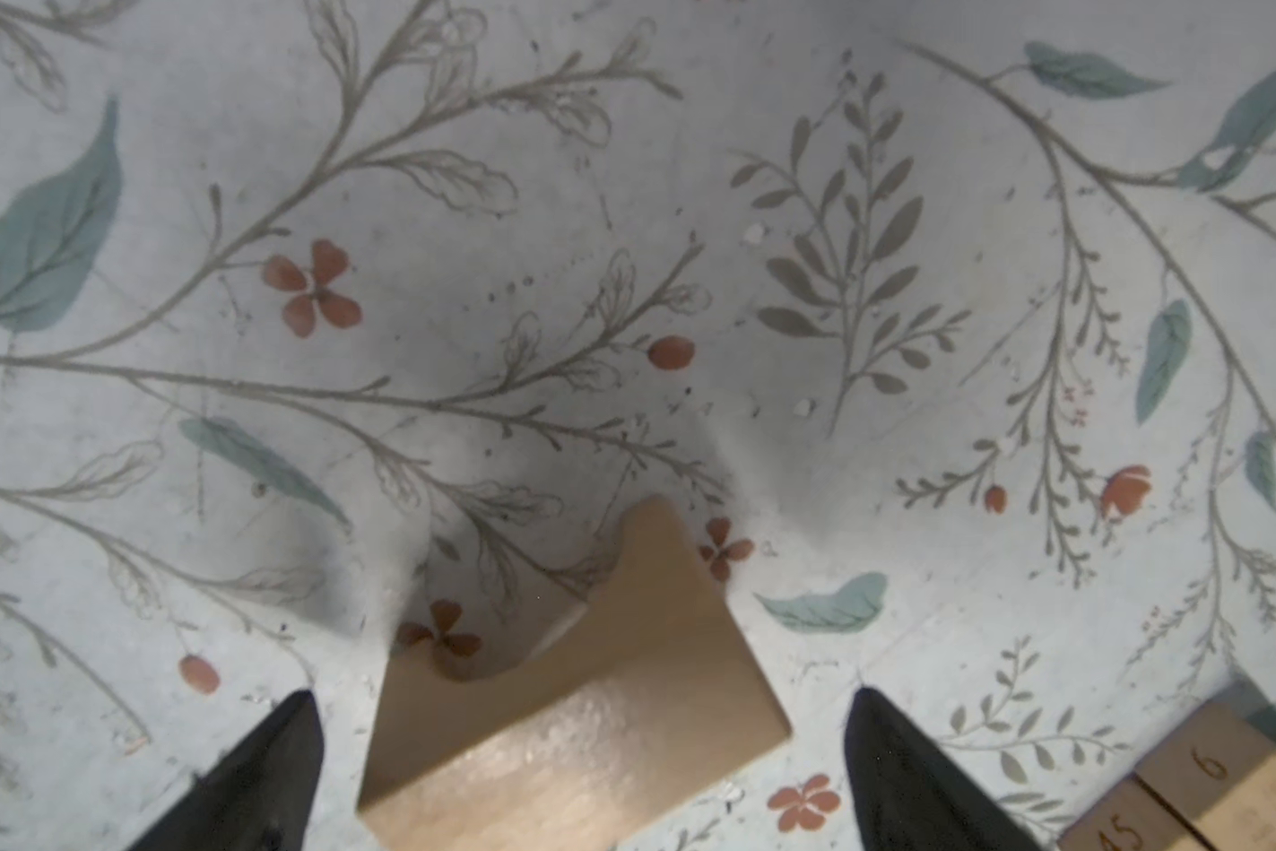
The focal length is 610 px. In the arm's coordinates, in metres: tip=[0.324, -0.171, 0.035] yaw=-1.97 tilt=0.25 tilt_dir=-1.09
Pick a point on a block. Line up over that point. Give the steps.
Block: pixel (559, 737)
Spot straight below the gripper: (577, 730)
Error right in the image ≈ -0.004 m
Error up in the image ≈ 0.006 m
Image right, in the arm's axes = (cos(yaw), sin(yaw)) = (cos(-1.97), sin(-1.97)) = (-0.389, -0.921)
Image up, in the arm's axes = (-sin(yaw), cos(yaw)) = (0.921, -0.389)
Move = error right × image right + error up × image up = -0.004 × (-0.389, -0.921) + 0.006 × (0.921, -0.389) = (0.007, 0.001) m
New position = tip + move = (0.324, -0.171) + (0.007, 0.001) = (0.331, -0.170) m
Length of the move = √(0.007² + 0.001²) = 0.007 m
Lined up before moving (within 0.02 m)? 0.007 < 0.02, so yes
